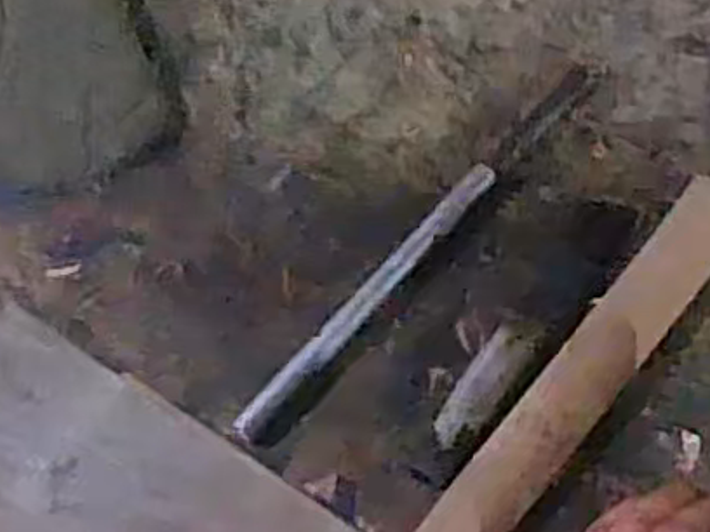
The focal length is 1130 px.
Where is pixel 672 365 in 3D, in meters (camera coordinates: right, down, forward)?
(0.141, 0.044, 0.499)

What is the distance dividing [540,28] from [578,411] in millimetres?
201

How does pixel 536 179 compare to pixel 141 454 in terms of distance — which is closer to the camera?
pixel 536 179

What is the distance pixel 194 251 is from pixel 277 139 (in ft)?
0.226

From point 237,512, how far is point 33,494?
0.648ft

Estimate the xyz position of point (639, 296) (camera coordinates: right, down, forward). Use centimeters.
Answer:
(12.8, 1.4, 50.5)

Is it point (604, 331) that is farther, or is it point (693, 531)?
point (604, 331)

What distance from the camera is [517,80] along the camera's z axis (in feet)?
1.835

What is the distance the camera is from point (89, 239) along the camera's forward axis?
21.49 inches

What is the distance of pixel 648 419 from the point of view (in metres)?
0.492

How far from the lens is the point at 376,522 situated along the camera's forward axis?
0.483 metres

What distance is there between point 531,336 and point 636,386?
0.050 metres

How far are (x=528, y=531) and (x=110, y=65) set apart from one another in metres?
0.307

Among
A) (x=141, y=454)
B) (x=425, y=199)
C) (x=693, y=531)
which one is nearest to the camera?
(x=693, y=531)

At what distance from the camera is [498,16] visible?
0.576m

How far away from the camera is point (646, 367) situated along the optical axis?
1.628 ft

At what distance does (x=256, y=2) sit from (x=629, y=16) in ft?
0.629

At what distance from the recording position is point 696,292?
1.669 ft

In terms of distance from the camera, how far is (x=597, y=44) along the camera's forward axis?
0.567m

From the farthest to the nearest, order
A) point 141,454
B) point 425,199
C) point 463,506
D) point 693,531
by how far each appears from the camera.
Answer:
point 141,454, point 425,199, point 463,506, point 693,531

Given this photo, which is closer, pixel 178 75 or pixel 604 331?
pixel 604 331

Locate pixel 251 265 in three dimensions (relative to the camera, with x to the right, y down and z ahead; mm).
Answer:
(-49, 0, 537)

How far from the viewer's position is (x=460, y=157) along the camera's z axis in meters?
0.543
